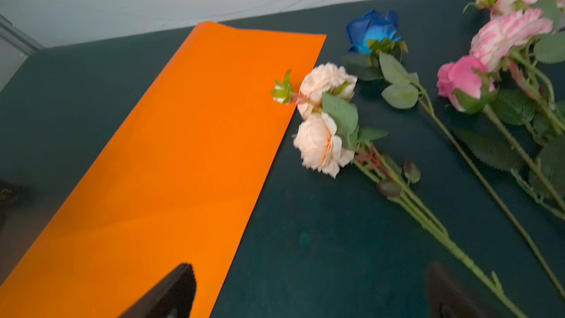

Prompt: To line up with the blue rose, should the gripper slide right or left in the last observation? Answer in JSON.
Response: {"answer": "right"}

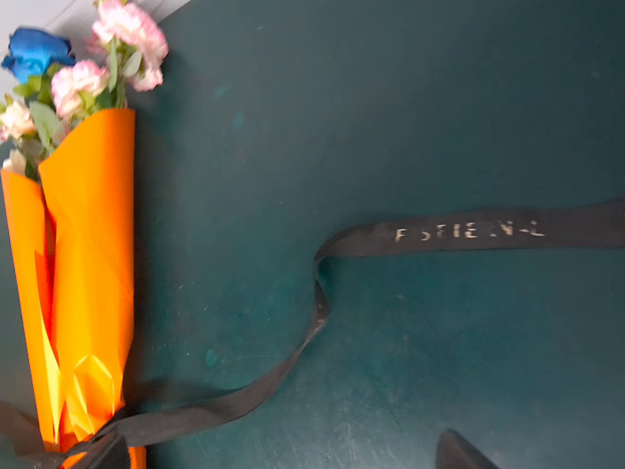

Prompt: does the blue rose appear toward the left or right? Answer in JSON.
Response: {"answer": "left"}

